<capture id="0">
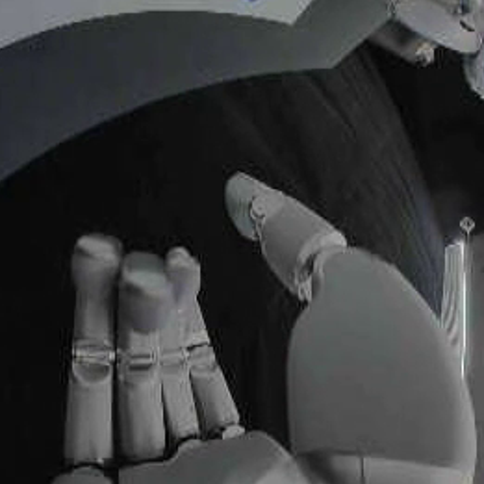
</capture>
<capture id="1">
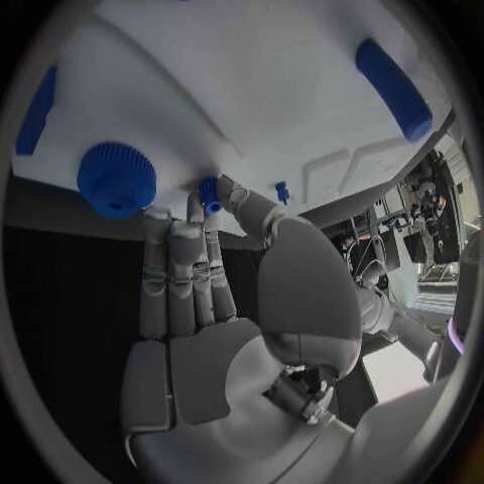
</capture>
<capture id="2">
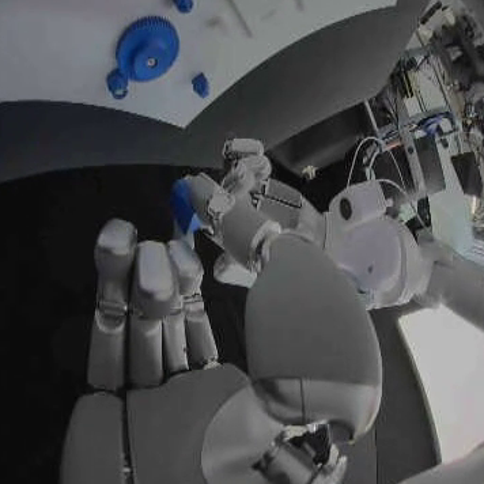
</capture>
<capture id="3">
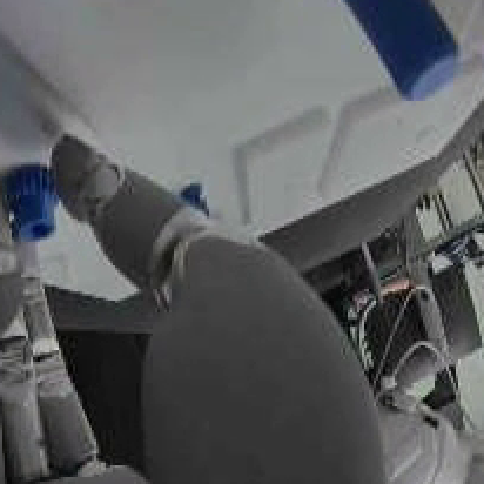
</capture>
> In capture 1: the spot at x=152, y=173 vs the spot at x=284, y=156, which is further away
the spot at x=284, y=156
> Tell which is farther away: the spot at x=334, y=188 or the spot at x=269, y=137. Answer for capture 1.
the spot at x=334, y=188
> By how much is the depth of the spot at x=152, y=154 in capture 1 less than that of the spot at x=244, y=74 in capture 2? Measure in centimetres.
16.4 centimetres
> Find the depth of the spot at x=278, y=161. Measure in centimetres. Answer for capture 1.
11.3 centimetres
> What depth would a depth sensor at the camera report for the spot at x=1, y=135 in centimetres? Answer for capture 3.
8.4 centimetres
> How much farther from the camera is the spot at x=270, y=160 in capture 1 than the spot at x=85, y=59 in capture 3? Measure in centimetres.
2.7 centimetres
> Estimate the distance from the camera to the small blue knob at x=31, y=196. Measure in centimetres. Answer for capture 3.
9.9 centimetres
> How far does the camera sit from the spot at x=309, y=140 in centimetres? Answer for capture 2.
130.7 centimetres
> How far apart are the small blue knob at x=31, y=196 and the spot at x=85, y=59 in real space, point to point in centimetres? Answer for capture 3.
4.8 centimetres
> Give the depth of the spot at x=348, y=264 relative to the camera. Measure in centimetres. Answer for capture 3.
152.9 centimetres
